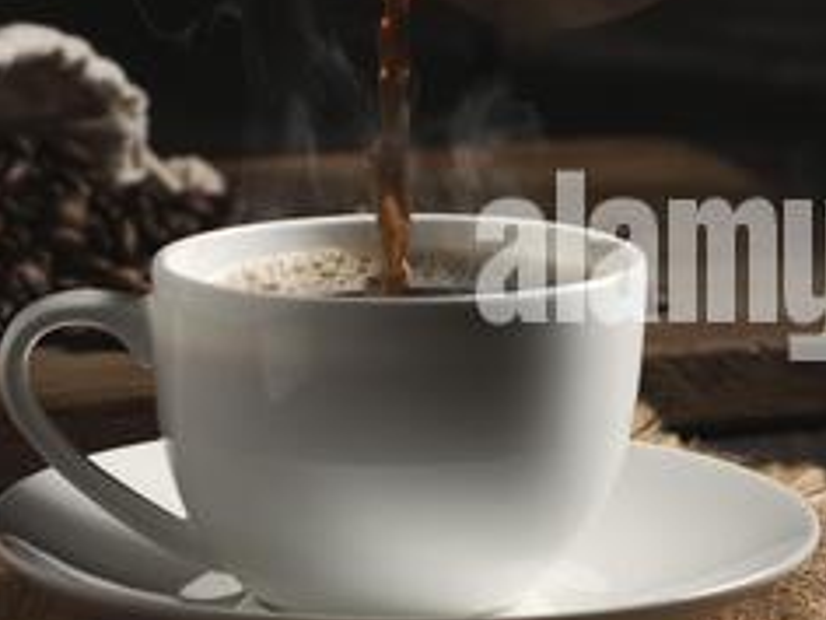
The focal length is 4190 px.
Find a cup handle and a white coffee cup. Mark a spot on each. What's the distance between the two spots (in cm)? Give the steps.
Cup handle: pixel (54, 439), depth ≈ 76.5 cm
White coffee cup: pixel (369, 415), depth ≈ 72.7 cm
Gap in the image plane ≈ 6.0 cm
Depth gap = 76.5 - 72.7 = 3.8 cm
Total distance = sqrt(gap in the image plane^2 + depth gap^2) = sqrt(6.0^2 + 3.8^2) = 7.1 cm
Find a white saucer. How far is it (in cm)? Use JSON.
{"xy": [575, 604], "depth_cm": 77.2}
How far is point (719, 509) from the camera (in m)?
0.795
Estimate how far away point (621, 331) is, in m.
0.754
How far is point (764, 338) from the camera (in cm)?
95.7
